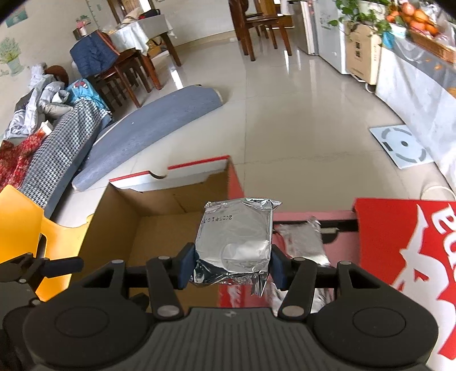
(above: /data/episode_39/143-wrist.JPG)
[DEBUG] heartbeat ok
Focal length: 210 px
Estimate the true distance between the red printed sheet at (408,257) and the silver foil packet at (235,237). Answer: The straight-line distance between the red printed sheet at (408,257) and the silver foil packet at (235,237) is 25.2 centimetres.
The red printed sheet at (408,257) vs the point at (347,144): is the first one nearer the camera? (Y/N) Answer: Y
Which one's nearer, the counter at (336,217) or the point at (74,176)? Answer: Between the counter at (336,217) and the point at (74,176), the one closer to the camera is the counter at (336,217).
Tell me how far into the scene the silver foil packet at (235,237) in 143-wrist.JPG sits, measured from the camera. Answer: The camera is separated from the silver foil packet at (235,237) in 143-wrist.JPG by 13.4 centimetres.
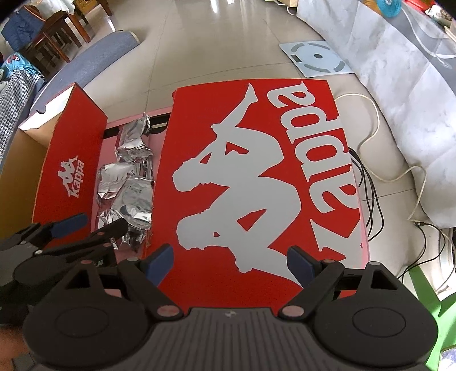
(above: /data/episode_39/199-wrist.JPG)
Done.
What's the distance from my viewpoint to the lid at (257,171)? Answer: The lid at (257,171) has a depth from the camera of 23.7 centimetres.
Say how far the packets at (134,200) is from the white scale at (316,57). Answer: Going straight from the packets at (134,200) to the white scale at (316,57) covers 87.6 centimetres.
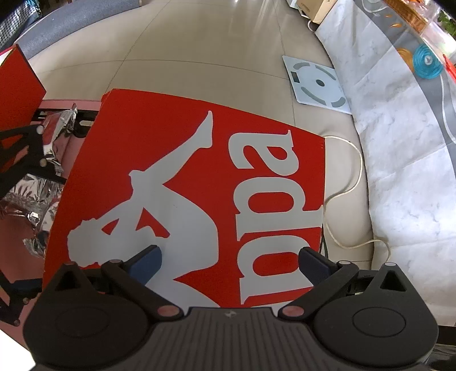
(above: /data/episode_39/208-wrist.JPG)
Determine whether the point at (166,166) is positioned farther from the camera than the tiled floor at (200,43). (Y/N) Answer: N
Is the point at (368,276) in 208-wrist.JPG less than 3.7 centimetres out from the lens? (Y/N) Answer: N
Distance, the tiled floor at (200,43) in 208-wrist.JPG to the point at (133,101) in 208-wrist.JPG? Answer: The distance of the tiled floor at (200,43) in 208-wrist.JPG from the point at (133,101) in 208-wrist.JPG is about 67.4 centimetres.
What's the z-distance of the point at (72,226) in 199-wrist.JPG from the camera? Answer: From the lens, the point at (72,226) in 199-wrist.JPG is about 20.4 centimetres away.
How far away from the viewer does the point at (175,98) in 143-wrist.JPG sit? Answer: In camera coordinates, the point at (175,98) in 143-wrist.JPG has a depth of 123.3 centimetres.
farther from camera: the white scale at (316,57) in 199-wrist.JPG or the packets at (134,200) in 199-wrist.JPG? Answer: In terms of distance to the camera, between the white scale at (316,57) in 199-wrist.JPG and the packets at (134,200) in 199-wrist.JPG the larger belongs to the white scale.
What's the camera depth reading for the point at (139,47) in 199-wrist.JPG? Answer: The camera is separated from the point at (139,47) in 199-wrist.JPG by 95.1 centimetres.
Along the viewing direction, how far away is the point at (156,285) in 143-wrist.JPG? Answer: The point at (156,285) in 143-wrist.JPG lies at roughly 7.0 centimetres from the camera.
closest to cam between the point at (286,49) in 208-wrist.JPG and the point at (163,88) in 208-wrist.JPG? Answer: Between the point at (286,49) in 208-wrist.JPG and the point at (163,88) in 208-wrist.JPG, the lens is nearest to the point at (163,88) in 208-wrist.JPG.
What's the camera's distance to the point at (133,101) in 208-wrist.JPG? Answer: The range from the camera to the point at (133,101) in 208-wrist.JPG is 18.5 centimetres.
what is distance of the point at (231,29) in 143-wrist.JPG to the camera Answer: The z-distance from the camera to the point at (231,29) in 143-wrist.JPG is 271.6 centimetres.
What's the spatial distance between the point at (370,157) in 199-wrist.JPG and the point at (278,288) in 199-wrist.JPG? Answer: The actual distance between the point at (370,157) in 199-wrist.JPG and the point at (278,288) in 199-wrist.JPG is close to 55.8 centimetres.
